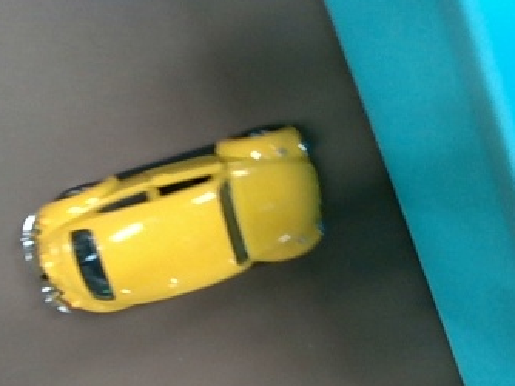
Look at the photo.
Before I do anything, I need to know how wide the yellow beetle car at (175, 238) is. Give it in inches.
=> 1.8 in.
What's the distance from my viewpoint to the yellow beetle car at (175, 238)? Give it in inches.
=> 7.8 in.
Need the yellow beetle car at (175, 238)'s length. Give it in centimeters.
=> 10.4 cm.
